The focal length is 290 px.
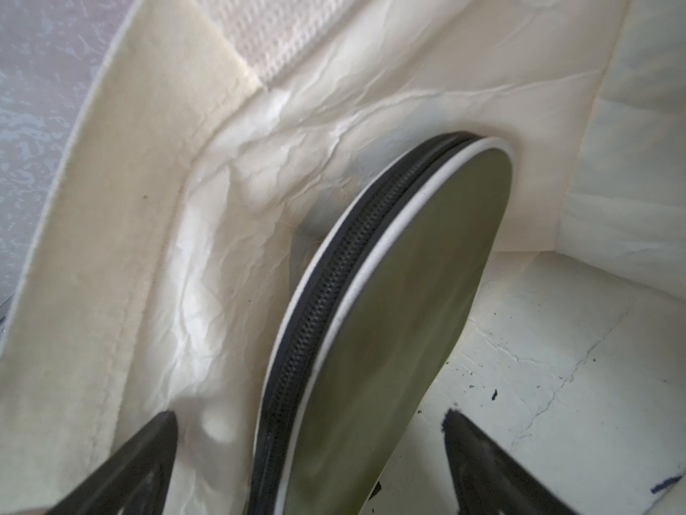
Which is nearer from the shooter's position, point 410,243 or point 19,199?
point 410,243

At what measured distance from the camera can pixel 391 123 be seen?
4.29 inches

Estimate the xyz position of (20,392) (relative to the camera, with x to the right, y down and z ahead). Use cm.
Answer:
(-8.0, 3.1, 6.2)

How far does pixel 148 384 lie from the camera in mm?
80

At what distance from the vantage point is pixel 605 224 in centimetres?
19.3

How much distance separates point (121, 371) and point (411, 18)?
120mm

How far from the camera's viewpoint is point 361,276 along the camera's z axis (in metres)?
0.09

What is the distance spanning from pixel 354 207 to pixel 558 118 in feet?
0.35

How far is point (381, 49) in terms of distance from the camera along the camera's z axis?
0.262 feet

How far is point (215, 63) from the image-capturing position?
0.212 ft

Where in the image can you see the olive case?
[395, 312]

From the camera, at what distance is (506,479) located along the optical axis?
0.07 meters

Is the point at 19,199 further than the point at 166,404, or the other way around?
the point at 19,199

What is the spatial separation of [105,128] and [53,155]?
0.41m

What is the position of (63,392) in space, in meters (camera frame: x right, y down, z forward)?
(-0.074, 0.034, 0.068)

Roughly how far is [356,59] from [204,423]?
0.11 m

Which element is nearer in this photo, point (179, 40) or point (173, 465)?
point (179, 40)

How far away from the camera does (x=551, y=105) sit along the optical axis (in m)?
0.13
